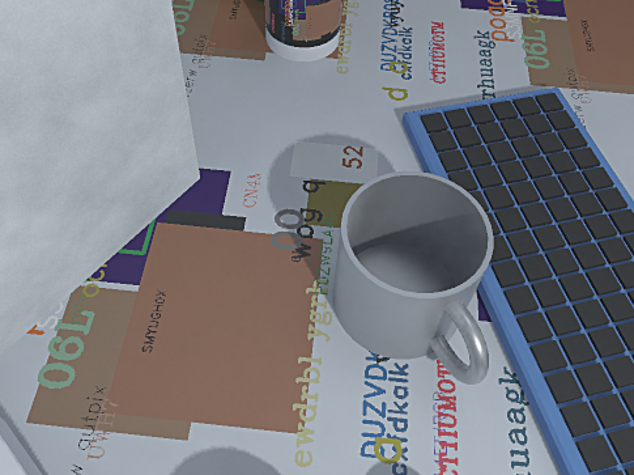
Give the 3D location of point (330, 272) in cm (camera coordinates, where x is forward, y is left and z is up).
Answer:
(43.7, -0.9, -2.3)

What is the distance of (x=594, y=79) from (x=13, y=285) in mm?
466

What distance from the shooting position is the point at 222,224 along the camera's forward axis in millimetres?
455

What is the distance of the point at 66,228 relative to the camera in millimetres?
381

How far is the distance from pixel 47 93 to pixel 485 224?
0.237 m

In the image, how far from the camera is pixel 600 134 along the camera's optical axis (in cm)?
51.5

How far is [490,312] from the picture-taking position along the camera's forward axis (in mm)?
420

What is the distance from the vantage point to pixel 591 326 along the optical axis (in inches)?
15.97

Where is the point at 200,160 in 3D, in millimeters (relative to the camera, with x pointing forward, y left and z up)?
(484, 86, 57)

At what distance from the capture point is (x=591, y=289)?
0.419 meters

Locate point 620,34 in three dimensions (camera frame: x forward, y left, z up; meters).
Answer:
(0.582, -0.268, 0.180)

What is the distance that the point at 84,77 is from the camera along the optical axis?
326 mm

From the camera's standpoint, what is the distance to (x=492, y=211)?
45.3cm

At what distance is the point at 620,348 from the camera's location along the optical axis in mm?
398
